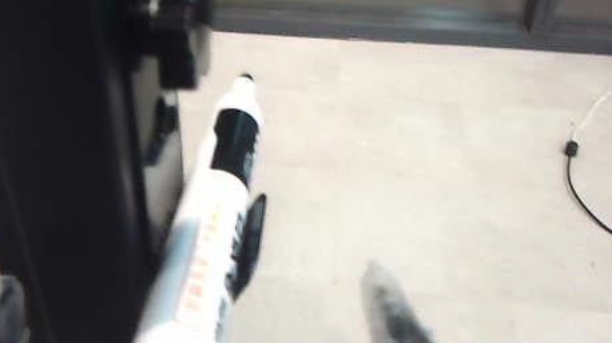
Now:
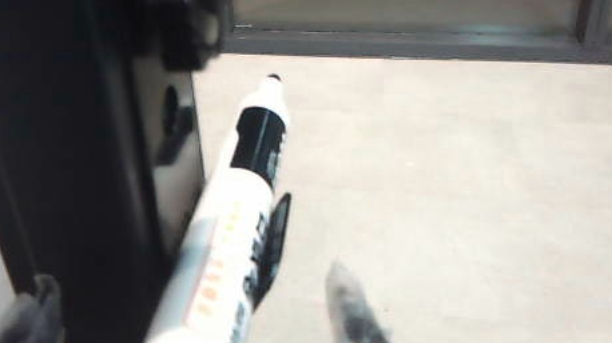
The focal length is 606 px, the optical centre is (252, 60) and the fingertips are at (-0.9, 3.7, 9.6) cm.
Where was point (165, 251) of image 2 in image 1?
[151, 248]
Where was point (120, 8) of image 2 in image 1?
[122, 30]
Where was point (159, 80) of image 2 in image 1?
[153, 91]
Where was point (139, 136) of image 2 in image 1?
[134, 145]
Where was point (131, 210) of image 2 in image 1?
[124, 211]
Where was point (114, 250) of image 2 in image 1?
[108, 249]
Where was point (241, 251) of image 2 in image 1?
[222, 250]
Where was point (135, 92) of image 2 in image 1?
[132, 104]
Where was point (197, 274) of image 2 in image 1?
[184, 272]
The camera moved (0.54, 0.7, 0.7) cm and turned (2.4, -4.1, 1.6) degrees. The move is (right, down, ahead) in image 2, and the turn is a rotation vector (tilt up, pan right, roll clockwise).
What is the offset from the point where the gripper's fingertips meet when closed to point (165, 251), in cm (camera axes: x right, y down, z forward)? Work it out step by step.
Match in image 1: (151, 248)
Lens distortion: small
With the camera's turn undone = (151, 248) rotated by (-2.4, 4.1, -1.6) degrees = (200, 277)
Disparity in x = 200 - 165 = 35 px
Pixels from centre = 200 - 252 = -52 px
Depth = (focal length × move right - pixels from centre × move ahead) / disparity = (606 × 0.54 - (-52) × 0.7) / 35 = (327.24 - (-36.4)) / 35 = 363.64 / 35 = 10.4 cm
Right of the camera = (x - centre x) × depth / focal length = (165 - 252) × 10.4 / 606 = -1.5 cm
Down from the camera = (y - centre y) × depth / focal length = (251 - 60) × 10.4 / 606 = 3.3 cm
Offset = (right, down, depth) - fingertips = (-1.5, 3.3, 10.4) - (-0.9, 3.7, 9.6) = (-0.6, -0.4, 0.8) cm
Is that point where the fingertips would close? maybe
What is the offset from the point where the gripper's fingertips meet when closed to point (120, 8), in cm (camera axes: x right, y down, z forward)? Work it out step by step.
Match in image 1: (122, 30)
Lens distortion: small
With the camera's turn undone = (122, 30) rotated by (-2.4, 4.1, -1.6) degrees = (166, 59)
Disparity in y = 59 - 8 = 51 px
Pixels from centre = 59 - 60 = -1 px
Depth = (focal length × move down - pixels from centre × move ahead) / disparity = (606 × 0.7 - (-1) × 0.7) / 51 = (424.2 - (-0.7)) / 51 = 424.9 / 51 = 8.3 cm
Right of the camera = (x - centre x) × depth / focal length = (120 - 252) × 8.3 / 606 = -1.8 cm
Down from the camera = (y - centre y) × depth / focal length = (8 - 60) × 8.3 / 606 = -0.7 cm
Offset = (right, down, depth) - fingertips = (-1.8, -0.7, 8.3) - (-0.9, 3.7, 9.6) = (-0.9, -4.4, -1.3) cm
Is that point where the fingertips would close? no
